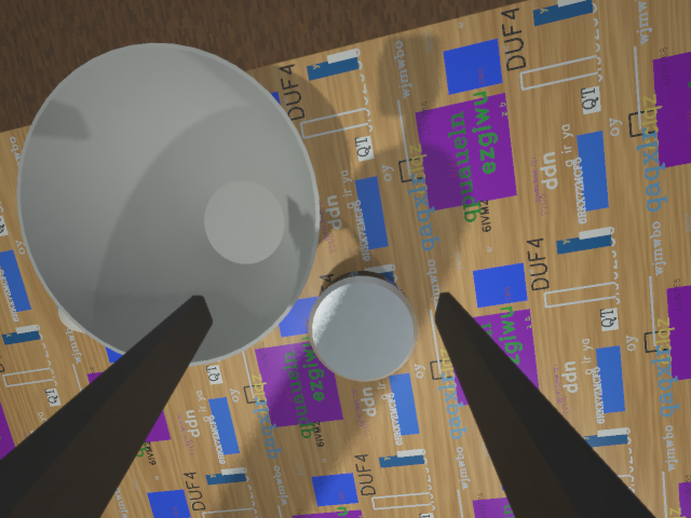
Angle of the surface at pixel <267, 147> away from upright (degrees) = 28
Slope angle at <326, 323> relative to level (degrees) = 0
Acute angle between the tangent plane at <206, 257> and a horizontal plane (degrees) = 57
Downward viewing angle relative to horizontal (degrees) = 83
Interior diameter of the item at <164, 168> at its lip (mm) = 162
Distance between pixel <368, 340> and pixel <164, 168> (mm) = 199
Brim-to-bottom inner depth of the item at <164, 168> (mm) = 88
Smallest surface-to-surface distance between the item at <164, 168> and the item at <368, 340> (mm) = 31
